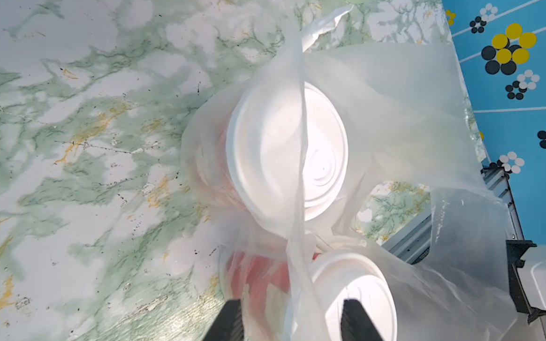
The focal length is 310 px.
Check whether the distance from the camera to pixel (94, 76) exceeds 70cm. Yes or no?

no

How much distance separates the camera from pixel (475, 48)? Roughly is fine.

The estimated depth of pixel (475, 48) from the camera is 64cm.

Am I right that pixel (536, 270) is closer to the camera than pixel (22, 291), or not? Yes or no?

no

Is pixel (473, 42) nearer the camera than pixel (81, 175), or is it the reverse?

Measured from the camera, the closer of pixel (473, 42) and pixel (81, 175) is pixel (81, 175).

distance camera pixel (119, 110)
Roughly is fine.

The estimated depth of pixel (119, 110) from the camera is 31cm.

What is the distance between pixel (22, 291) and pixel (94, 76), measured point to point? Roughly is fine.

The straight-line distance between pixel (22, 291) and pixel (94, 76) is 18cm.

How far from pixel (473, 42) is pixel (536, 270)? Roughly is fine.

The actual distance between pixel (536, 270) and pixel (473, 42) is close to 47cm.

